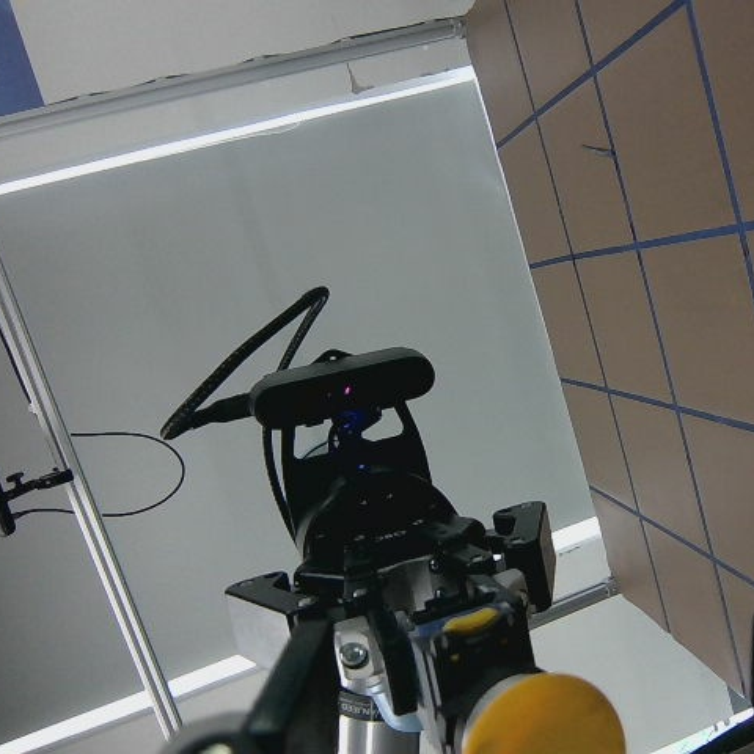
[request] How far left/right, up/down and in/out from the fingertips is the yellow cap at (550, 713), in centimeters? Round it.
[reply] 0 cm to the right, then 1 cm down, then 1 cm back
